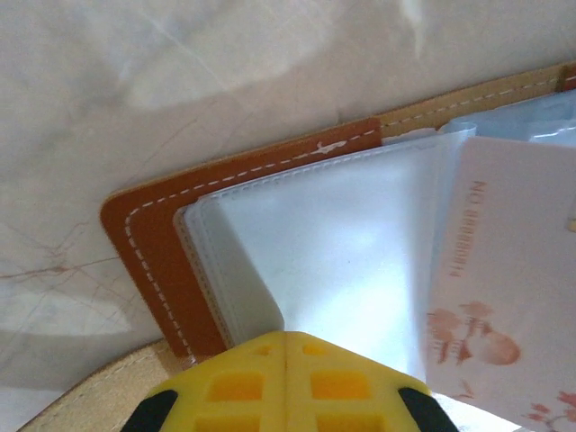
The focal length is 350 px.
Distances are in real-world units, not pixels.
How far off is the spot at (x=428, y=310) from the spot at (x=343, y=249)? Best guess: 3.7 centimeters.
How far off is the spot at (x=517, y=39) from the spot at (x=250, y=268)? Best guess: 7.6 centimeters.
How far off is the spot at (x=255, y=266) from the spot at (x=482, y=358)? Best guess: 7.3 centimeters.
